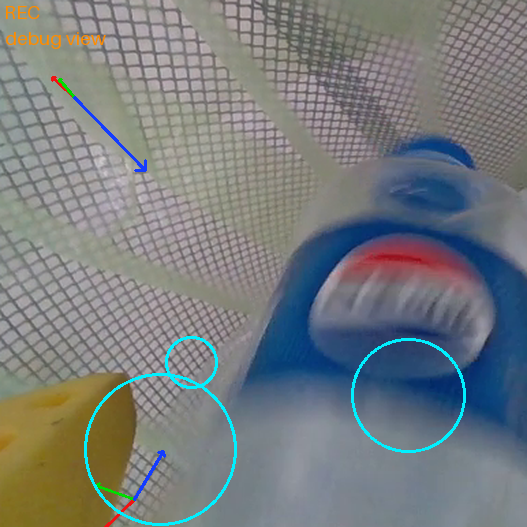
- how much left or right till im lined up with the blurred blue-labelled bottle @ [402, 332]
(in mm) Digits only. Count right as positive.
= +9
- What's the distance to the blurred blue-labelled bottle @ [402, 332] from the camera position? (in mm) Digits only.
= 82
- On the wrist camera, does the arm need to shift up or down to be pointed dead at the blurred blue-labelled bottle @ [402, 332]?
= up
